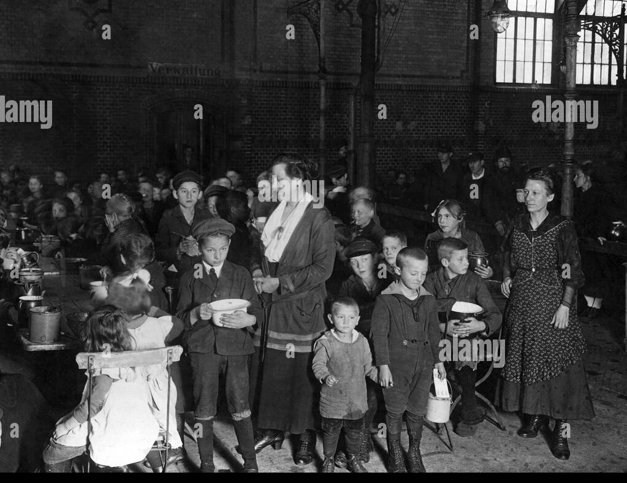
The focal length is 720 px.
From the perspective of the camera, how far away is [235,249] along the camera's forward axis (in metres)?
5.23

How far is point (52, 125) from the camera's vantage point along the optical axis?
13319mm

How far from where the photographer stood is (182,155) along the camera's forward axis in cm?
1436

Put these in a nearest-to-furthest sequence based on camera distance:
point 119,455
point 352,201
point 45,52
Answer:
point 119,455 → point 352,201 → point 45,52

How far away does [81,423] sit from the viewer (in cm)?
353

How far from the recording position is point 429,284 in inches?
192

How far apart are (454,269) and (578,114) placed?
1370 cm

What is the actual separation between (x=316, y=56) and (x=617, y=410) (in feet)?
35.7

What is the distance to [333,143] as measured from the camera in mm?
15232

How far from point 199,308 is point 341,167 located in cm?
421

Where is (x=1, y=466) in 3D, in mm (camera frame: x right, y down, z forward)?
(-1641, 1181, 3778)

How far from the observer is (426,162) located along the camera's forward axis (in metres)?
16.1

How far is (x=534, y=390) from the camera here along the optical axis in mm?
4789

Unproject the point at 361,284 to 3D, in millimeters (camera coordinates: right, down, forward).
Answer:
(315, 280, 4780)

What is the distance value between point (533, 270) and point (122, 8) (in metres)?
10.9

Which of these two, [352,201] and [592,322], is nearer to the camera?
[352,201]

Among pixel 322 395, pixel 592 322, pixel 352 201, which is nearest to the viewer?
pixel 322 395

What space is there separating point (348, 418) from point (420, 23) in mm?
12823

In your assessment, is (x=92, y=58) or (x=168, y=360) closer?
(x=168, y=360)

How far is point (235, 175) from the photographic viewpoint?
8.94 meters

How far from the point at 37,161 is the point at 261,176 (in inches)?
325

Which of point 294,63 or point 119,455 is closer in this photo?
point 119,455

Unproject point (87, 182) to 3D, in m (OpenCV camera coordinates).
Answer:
(-4.26, -1.11, 13.47)
